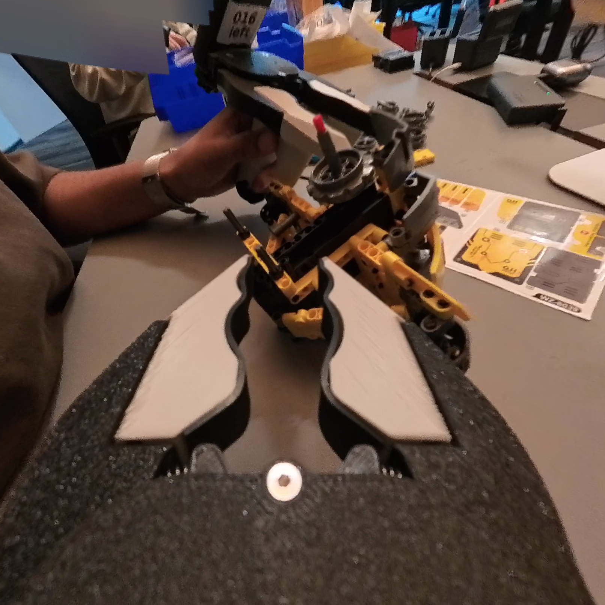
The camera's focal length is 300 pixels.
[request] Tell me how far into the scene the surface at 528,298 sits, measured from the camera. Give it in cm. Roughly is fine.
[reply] About 22 centimeters.
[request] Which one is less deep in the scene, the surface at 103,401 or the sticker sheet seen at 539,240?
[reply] The surface at 103,401 is closer.
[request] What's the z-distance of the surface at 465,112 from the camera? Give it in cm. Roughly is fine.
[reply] That's 45 centimeters.
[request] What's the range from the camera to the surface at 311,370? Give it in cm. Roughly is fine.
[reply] The camera is 21 centimeters from the surface at 311,370.
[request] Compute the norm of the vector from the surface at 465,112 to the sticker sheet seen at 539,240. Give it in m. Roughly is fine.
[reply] It's about 0.30 meters.
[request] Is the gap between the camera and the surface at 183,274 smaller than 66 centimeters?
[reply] Yes.
